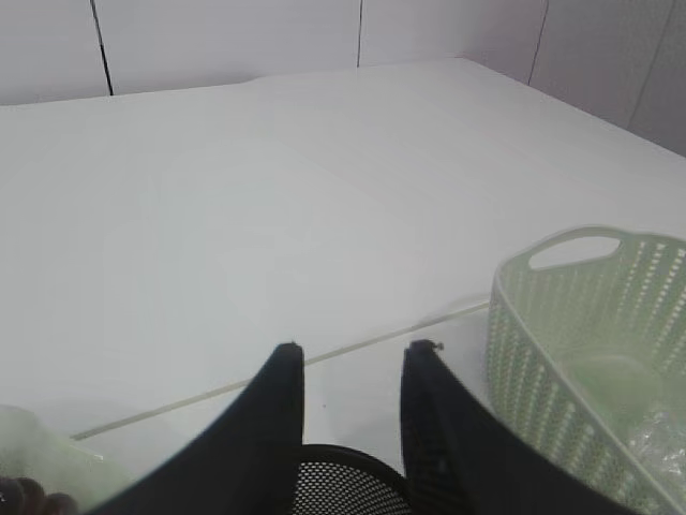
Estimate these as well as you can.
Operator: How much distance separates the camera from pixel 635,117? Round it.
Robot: 126 centimetres
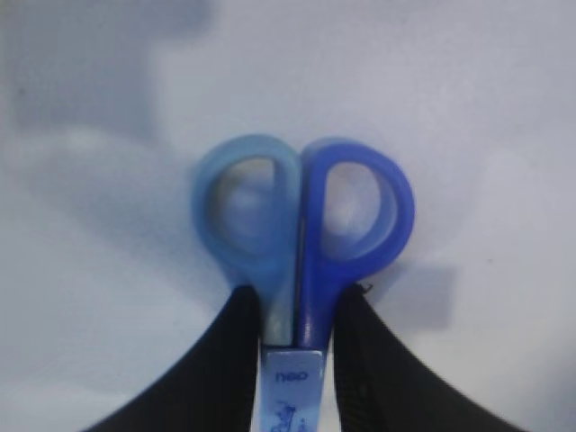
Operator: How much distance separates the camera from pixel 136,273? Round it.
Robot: 10 centimetres
